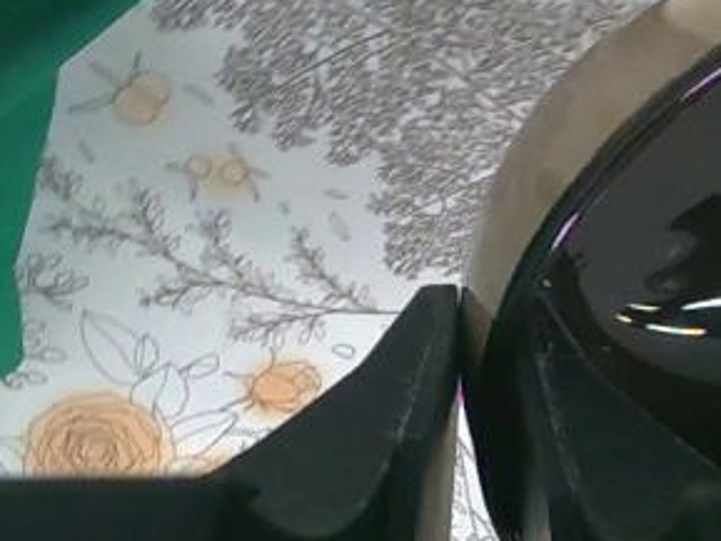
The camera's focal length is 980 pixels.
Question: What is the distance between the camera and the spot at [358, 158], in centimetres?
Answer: 27.0

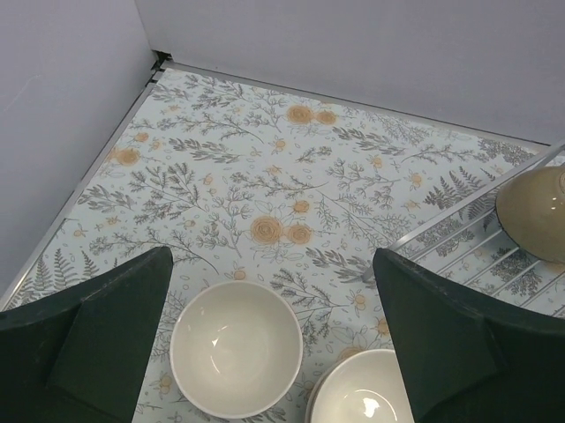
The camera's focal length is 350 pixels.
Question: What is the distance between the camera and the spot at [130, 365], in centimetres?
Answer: 10.9

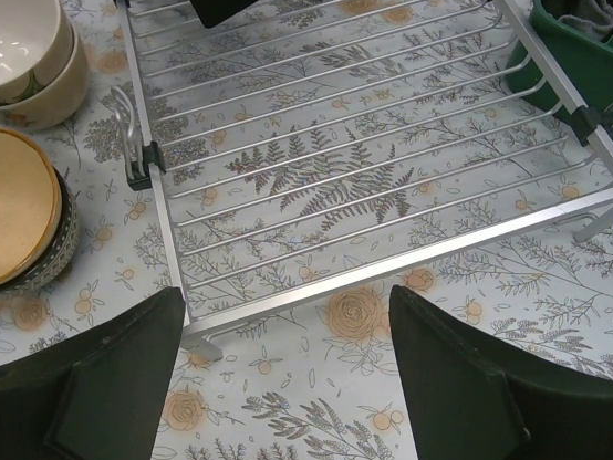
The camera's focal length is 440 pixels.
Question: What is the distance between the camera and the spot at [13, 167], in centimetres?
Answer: 31.1

